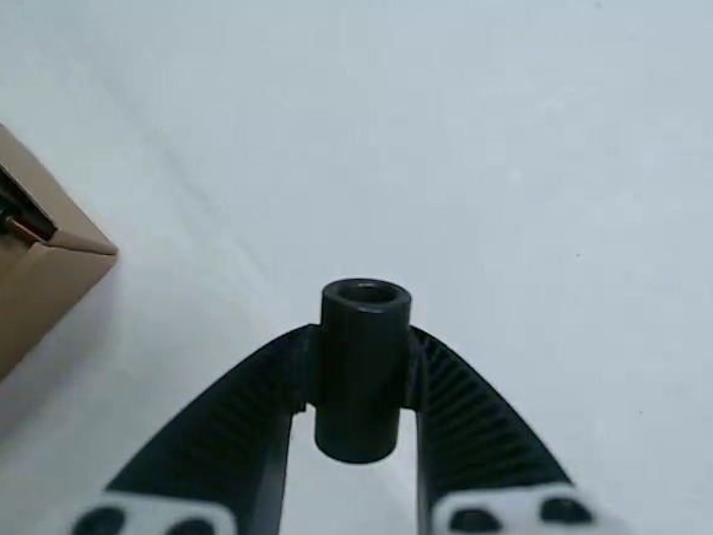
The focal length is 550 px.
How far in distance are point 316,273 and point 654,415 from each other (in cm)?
19.2

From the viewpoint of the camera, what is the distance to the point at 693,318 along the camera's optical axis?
0.282 meters

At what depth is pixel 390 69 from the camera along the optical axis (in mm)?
305

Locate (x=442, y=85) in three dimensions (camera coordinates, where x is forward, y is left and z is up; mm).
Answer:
(302, -47, 100)

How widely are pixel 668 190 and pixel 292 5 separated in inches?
8.98

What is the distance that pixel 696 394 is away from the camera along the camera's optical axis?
280 millimetres

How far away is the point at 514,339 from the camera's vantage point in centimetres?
29.1

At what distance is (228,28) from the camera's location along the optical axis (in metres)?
0.315

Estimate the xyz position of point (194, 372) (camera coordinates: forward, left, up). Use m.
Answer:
(0.307, 0.088, -0.057)

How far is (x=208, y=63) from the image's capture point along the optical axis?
1.033 feet

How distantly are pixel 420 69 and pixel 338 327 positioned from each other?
22.1 cm

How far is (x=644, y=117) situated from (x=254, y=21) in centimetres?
22.0

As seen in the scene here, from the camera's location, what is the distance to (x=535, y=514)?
76mm

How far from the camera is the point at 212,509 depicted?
0.253ft

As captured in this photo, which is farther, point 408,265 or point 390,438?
point 408,265

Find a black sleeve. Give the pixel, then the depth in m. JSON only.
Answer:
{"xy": [362, 369], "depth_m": 0.124}

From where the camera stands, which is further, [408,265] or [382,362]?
[408,265]

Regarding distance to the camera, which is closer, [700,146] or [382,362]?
[382,362]
